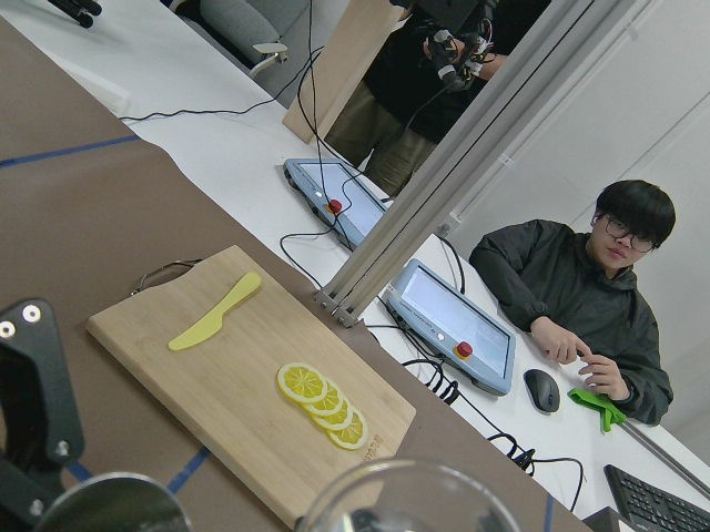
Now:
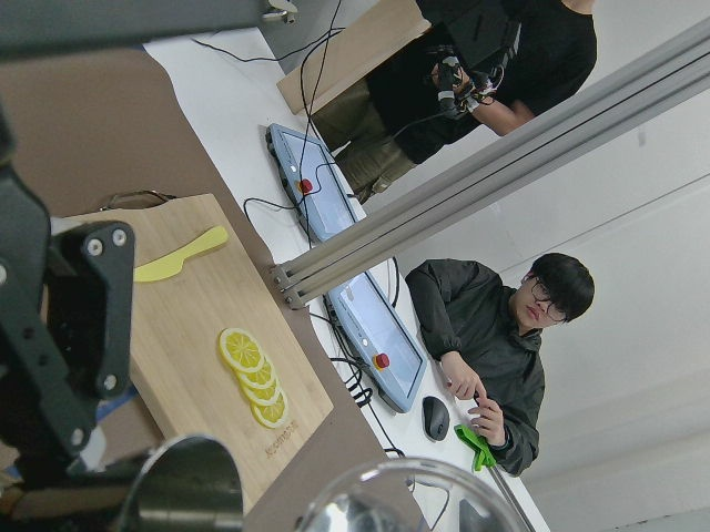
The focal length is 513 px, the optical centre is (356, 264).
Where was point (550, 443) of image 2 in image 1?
[692, 379]
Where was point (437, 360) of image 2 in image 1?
[527, 331]
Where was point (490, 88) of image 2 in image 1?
[484, 44]
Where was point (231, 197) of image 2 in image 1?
[257, 242]
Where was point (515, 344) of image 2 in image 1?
[608, 288]
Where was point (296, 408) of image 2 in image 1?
[376, 422]
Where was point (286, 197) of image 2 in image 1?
[321, 223]
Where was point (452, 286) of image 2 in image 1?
[519, 252]
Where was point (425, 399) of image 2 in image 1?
[526, 374]
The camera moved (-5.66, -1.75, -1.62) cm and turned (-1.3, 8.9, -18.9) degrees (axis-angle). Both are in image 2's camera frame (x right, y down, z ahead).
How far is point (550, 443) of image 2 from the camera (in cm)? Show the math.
Same point in image 1: (692, 379)
Lens distortion: small
Without the rotation = (692, 379) rotated by (1.3, -8.9, 18.9) degrees = (540, 440)
Shift in x = 540 - 550 = -10 px
Pixels from centre = 540 - 356 = 184 px
Depth = (focal length * move right - pixels from centre * move ahead) / shift = (513 * (-5.66) - 184 * (-1.62)) / (-10) = (-2903.58 - (-298.08)) / (-10) = -2605.5 / (-10) = 260.6 cm
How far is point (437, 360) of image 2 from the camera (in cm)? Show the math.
Same point in image 1: (527, 331)
Lens distortion: small
Without the rotation = (527, 331) rotated by (1.3, -8.9, 18.9) degrees = (416, 354)
Shift in x = 416 - 437 = -21 px
Pixels from centre = 416 - 356 = 60 px
Depth = (focal length * move right - pixels from centre * move ahead) / shift = (513 * (-5.66) - 60 * (-1.62)) / (-21) = (-2903.58 - (-97.2)) / (-21) = -2806.38 / (-21) = 133.6 cm
